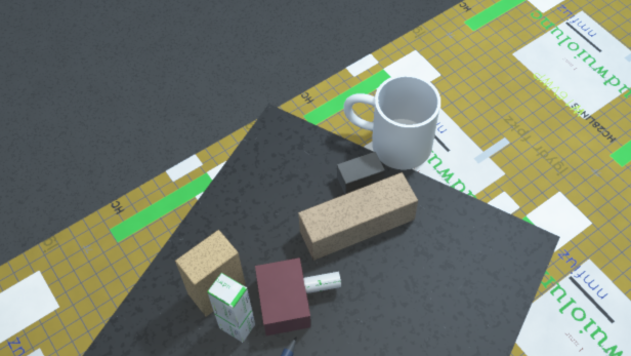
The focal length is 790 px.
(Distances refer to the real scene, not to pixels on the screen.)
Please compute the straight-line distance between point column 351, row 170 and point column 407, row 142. 7 centimetres.
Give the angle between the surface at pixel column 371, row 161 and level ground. 0 degrees.
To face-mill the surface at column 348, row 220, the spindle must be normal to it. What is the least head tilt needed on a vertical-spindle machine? 1 degree.
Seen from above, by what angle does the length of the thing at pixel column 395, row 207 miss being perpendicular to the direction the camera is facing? 23 degrees.
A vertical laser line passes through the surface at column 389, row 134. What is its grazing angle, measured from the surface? 0 degrees.
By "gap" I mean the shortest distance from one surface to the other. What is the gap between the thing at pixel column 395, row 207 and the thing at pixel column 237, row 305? 9 centimetres.
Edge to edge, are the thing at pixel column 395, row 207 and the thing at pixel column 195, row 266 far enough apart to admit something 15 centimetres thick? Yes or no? No.
